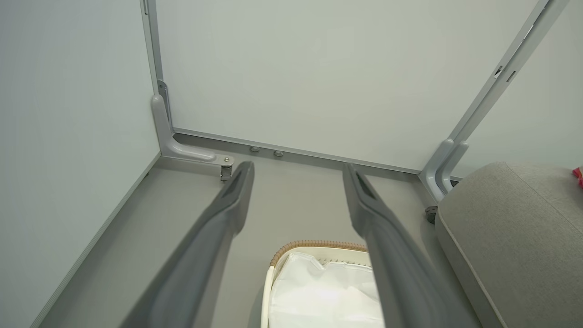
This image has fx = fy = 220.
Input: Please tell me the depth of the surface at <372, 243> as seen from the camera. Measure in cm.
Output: 7.8
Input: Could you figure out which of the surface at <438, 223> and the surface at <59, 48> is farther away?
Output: surface at <438, 223>
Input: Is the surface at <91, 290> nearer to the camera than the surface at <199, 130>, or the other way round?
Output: surface at <91, 290>
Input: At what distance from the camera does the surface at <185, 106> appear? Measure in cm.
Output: 77.8
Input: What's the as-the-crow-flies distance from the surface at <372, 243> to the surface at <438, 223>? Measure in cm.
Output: 75.0
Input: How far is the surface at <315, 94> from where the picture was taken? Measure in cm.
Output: 73.6
